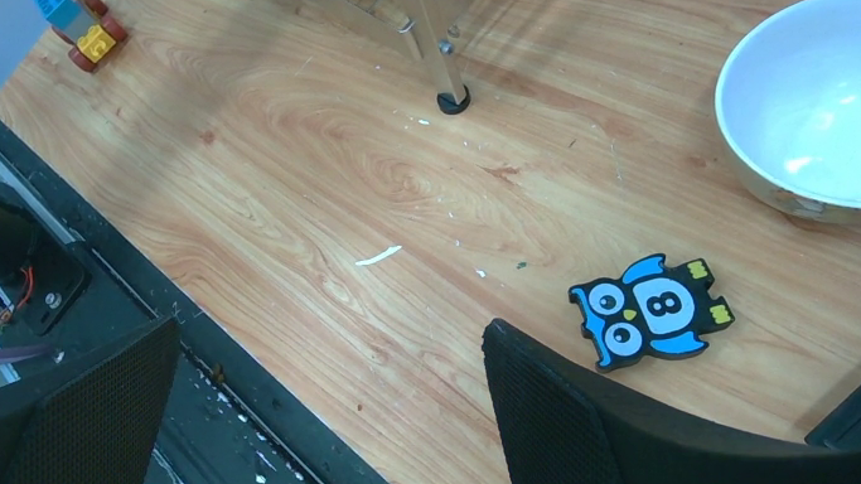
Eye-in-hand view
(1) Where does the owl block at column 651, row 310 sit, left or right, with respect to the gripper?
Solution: right
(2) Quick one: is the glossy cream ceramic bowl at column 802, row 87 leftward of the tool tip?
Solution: no
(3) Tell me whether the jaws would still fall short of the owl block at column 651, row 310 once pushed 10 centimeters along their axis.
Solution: no
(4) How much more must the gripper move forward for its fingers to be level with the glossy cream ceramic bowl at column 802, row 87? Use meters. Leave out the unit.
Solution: 0.17
